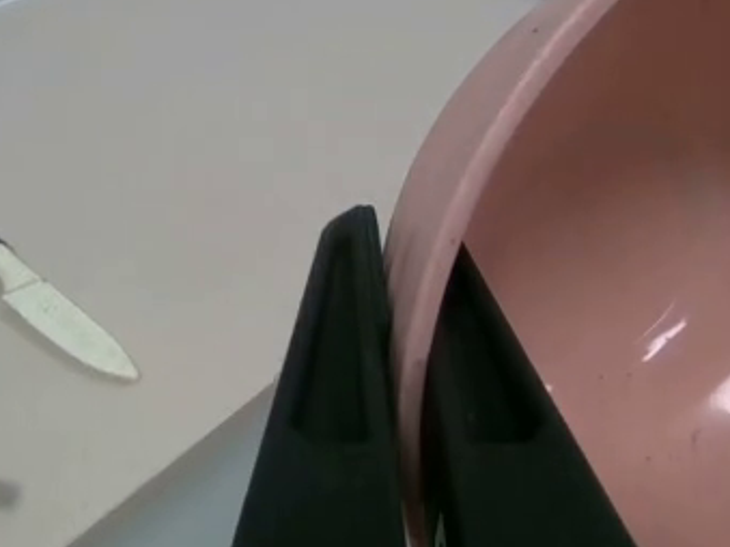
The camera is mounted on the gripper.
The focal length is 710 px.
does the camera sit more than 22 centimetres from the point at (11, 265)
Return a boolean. true
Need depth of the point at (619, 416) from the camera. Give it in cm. 15.5 centimetres.
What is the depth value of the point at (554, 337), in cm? Maybe 14.9 centimetres.
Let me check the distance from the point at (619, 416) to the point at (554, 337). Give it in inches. I'd say 1.0 inches.
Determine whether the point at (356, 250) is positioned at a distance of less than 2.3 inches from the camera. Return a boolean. false
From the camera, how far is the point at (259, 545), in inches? Maybe 2.7 inches.
